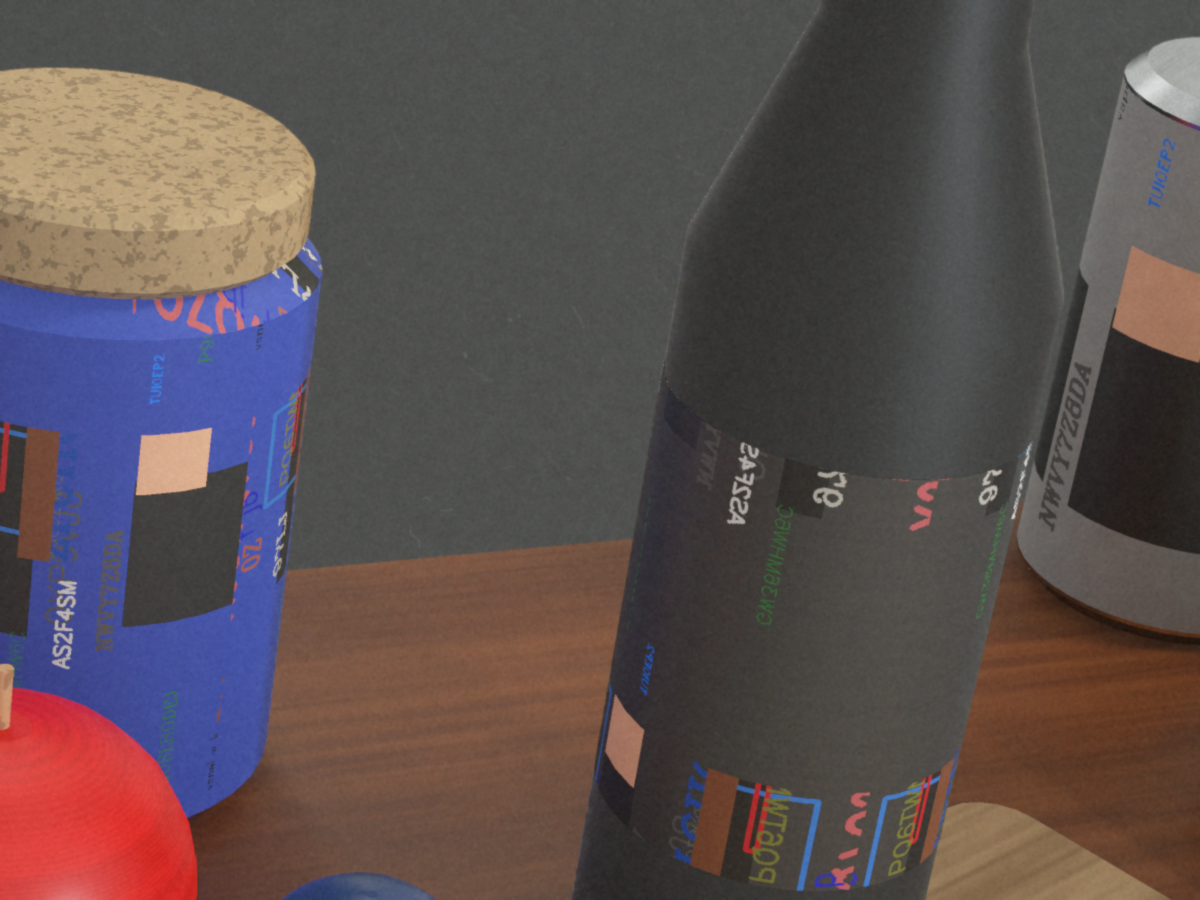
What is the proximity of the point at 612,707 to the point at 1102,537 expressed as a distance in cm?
20.1

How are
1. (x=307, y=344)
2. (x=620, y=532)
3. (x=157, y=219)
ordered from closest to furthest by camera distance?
1. (x=157, y=219)
2. (x=307, y=344)
3. (x=620, y=532)

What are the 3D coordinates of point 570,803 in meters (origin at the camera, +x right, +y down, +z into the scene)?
(-0.006, 0.068, 0.590)

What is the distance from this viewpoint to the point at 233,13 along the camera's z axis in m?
2.941

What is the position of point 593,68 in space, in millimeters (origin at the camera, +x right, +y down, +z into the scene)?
(-6, -365, 2953)

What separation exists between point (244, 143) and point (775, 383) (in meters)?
0.121

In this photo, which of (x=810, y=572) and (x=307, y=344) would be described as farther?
(x=307, y=344)

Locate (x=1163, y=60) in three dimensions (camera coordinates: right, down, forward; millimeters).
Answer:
(121, -84, 663)

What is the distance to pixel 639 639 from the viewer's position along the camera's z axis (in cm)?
50.0

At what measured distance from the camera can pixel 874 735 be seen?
489mm

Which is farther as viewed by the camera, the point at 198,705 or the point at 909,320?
the point at 198,705

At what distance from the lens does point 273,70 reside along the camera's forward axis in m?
2.813

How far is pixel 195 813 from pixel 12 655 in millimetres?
50

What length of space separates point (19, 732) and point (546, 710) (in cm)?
16.8

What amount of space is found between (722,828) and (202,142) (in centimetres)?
14.9

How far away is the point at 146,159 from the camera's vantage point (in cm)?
52.2

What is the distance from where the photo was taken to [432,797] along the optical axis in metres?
0.585

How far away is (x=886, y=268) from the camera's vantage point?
0.456 meters

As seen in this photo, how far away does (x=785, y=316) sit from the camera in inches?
18.14

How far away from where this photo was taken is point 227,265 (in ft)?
1.674

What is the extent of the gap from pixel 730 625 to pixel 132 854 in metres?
0.098

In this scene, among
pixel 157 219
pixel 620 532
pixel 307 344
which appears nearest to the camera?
pixel 157 219

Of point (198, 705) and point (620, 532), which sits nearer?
point (198, 705)
